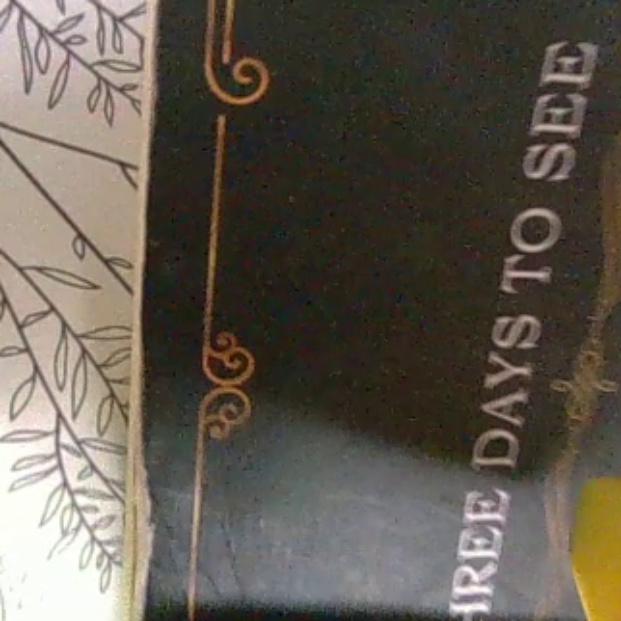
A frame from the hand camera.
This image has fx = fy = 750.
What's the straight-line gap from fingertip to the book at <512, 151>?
I'd put it at 0.053 m.
